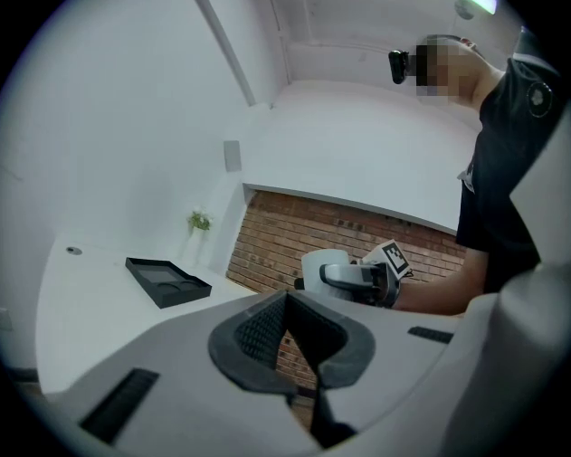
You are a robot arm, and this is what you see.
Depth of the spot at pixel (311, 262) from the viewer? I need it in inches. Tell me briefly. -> Close to 8.5 inches.
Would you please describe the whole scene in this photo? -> A tilted, wide-angle view shows a white surface with a shallow black tray on it, with a green plant, white walls and an area of red-brown brick beyond. On the right, a person in a dark shirt wears a device on their head, and a white box with a black-and-white marker is near their arm. Dark gripper jaws are in the foreground.
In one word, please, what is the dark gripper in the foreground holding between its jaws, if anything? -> Nothing
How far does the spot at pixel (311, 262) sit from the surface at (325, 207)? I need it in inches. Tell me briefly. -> Just about 30.7 inches.
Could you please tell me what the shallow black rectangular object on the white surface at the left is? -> A black tray
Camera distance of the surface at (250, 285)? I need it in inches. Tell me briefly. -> About 35.6 inches from the camera.
